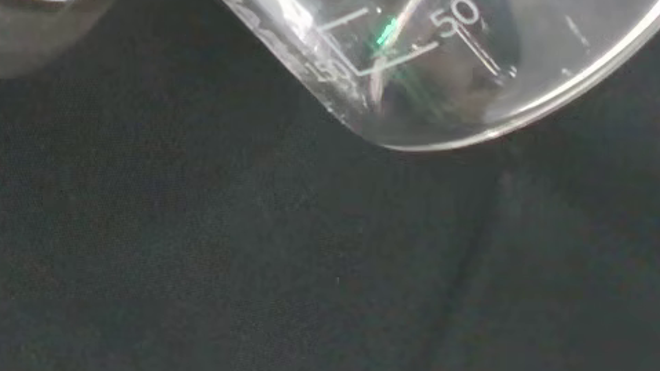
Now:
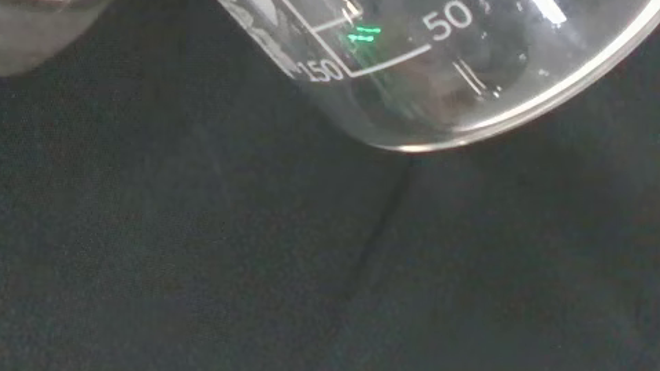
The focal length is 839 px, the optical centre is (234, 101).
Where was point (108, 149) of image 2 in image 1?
[145, 199]
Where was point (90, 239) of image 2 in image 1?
[132, 296]
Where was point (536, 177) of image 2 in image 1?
[639, 217]
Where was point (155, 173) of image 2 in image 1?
[198, 222]
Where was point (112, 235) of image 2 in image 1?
[156, 291]
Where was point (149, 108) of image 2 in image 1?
[187, 153]
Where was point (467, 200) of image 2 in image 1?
[561, 245]
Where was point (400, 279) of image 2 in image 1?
[491, 336]
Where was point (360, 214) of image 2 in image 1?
[435, 263]
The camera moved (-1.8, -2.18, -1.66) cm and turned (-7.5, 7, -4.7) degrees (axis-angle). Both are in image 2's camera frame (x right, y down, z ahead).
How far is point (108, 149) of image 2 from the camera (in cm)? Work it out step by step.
Match in image 1: (145, 199)
Lens distortion: small
Corrected for the turn = (145, 199) rotated by (7.5, -7, 4.7) degrees = (37, 78)
Shift in x = 37 - 108 = -71 px
Pixels from centre = 37 - 234 = -197 px
Depth = (focal length × move right - pixels from centre × move ahead) / shift = (839 × (-1.8) - (-197) × (-1.66)) / (-71) = (-1510.2 - 327.02) / (-71) = -1837.22 / (-71) = 25.9 cm
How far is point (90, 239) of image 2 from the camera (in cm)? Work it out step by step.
Match in image 1: (132, 296)
Lens distortion: small
Corrected for the turn = (132, 296) rotated by (7.5, -7, 4.7) degrees = (18, 173)
Shift in x = 18 - 90 = -72 px
Pixels from centre = 18 - 234 = -216 px
Depth = (focal length × move right - pixels from centre × move ahead) / shift = (839 × (-1.8) - (-216) × (-1.66)) / (-72) = (-1510.2 - 358.56) / (-72) = -1868.76 / (-72) = 26.0 cm
